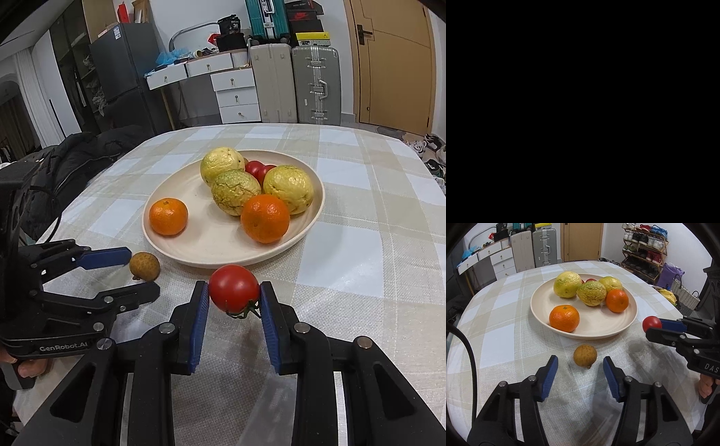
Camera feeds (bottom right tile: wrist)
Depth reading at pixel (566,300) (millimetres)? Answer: about 239mm
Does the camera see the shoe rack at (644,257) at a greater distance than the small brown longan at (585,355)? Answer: yep
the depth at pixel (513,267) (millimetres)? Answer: about 1316mm
